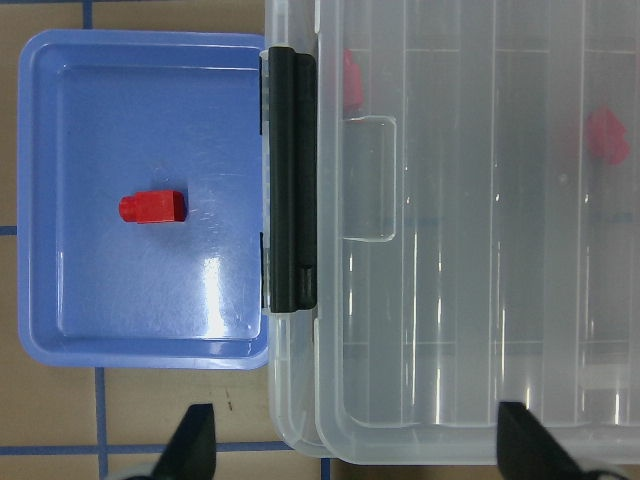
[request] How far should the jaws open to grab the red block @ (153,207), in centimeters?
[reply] 3 centimeters
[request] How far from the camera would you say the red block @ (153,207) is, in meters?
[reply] 0.46 meters
